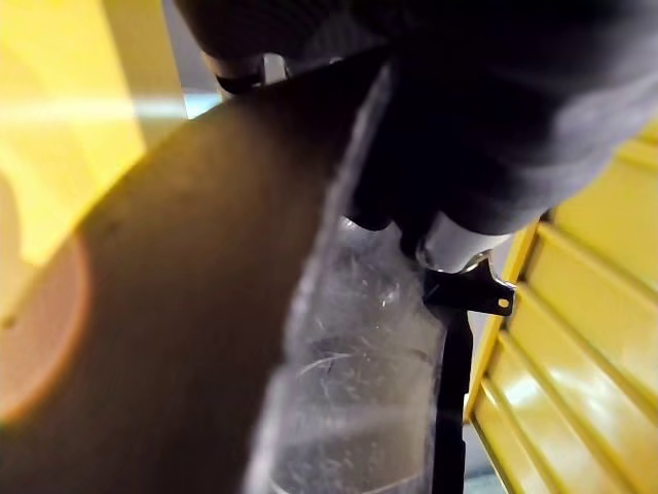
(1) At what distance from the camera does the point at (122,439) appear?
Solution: roughly 6.1 cm
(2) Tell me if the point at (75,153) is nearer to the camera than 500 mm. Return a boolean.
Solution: true
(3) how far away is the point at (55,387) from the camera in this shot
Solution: roughly 6.2 cm
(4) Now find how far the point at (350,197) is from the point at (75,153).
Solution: roughly 23.6 cm
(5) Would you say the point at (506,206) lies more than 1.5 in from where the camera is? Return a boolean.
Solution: true
